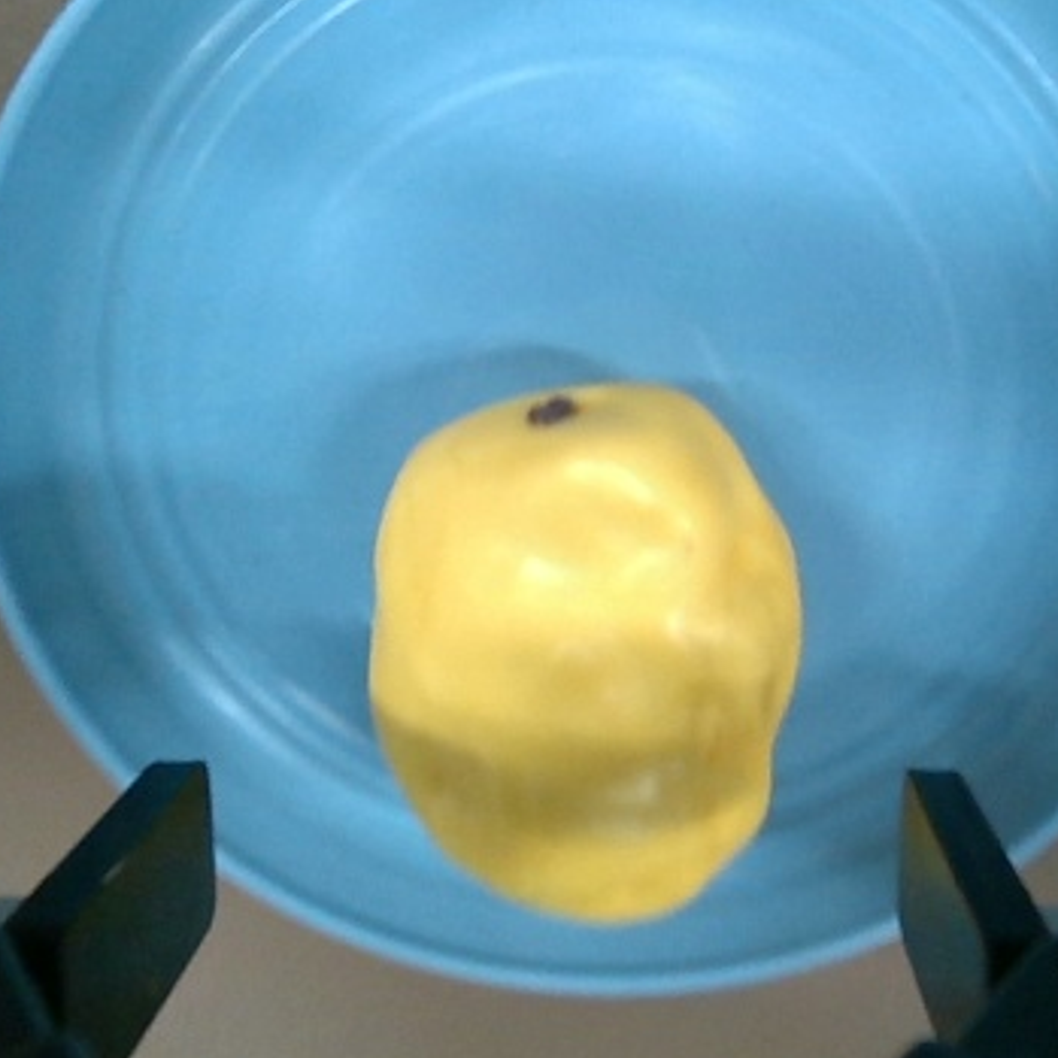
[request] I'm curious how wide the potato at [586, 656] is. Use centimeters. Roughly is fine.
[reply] Close to 6 centimeters.
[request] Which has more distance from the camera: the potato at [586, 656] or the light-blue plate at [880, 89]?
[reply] The light-blue plate is deeper.
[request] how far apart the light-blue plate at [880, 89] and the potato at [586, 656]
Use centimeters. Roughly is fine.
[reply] That's roughly 9 centimeters.
